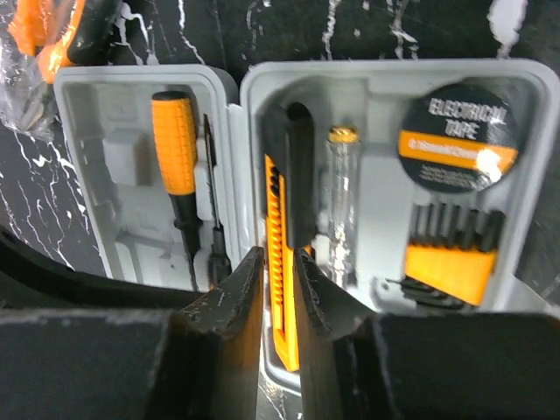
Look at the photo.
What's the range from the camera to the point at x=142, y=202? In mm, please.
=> 236mm
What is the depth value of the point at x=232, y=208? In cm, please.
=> 18.8cm
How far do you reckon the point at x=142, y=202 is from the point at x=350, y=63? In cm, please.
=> 16.9cm
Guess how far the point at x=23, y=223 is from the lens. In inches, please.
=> 12.9in
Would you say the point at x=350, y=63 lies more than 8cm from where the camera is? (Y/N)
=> Y
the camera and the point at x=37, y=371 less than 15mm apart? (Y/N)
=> N
